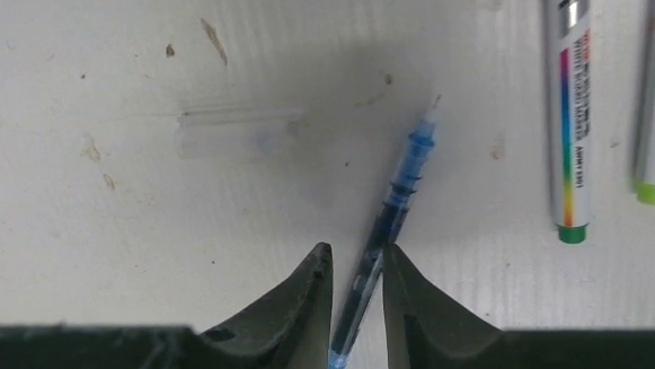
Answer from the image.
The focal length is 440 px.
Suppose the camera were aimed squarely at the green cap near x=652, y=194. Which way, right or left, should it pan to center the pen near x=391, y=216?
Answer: left
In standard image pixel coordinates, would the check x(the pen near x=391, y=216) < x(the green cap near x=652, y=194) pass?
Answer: yes
